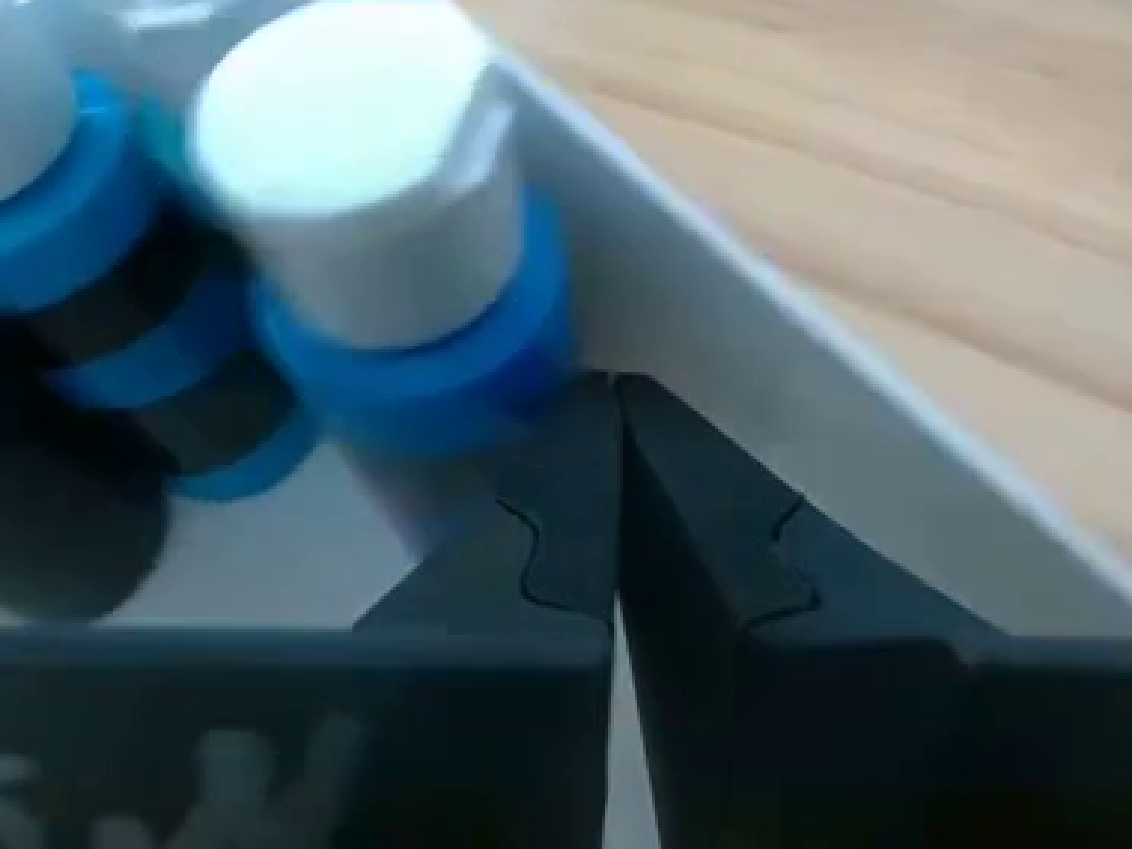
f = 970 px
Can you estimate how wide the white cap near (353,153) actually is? 2.6 cm
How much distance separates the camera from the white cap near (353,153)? 8.0 cm
